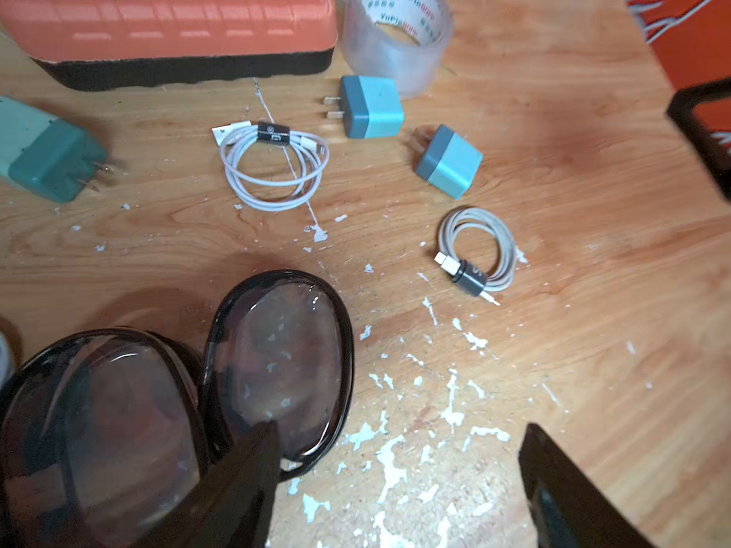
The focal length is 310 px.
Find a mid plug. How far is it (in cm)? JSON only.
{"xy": [449, 161], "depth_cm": 25.0}
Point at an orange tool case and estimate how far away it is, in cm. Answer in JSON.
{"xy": [163, 37], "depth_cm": 18.8}
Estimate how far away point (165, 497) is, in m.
0.159
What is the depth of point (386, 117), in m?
0.244
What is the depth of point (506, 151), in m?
0.307
